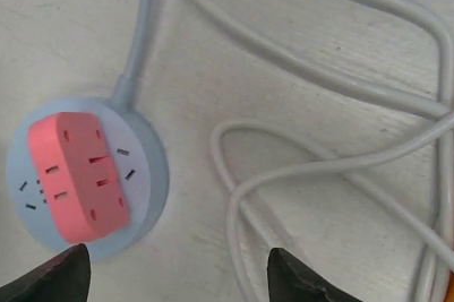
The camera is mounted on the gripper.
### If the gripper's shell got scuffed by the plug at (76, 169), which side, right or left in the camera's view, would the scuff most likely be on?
left

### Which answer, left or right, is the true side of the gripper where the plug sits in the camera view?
left

